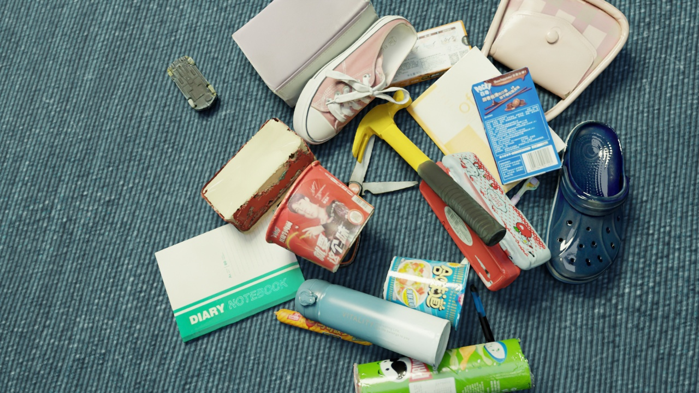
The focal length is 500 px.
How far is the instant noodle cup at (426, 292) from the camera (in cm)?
72.3
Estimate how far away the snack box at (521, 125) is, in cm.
73.7
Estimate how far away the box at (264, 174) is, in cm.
76.5
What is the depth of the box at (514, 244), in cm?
72.9
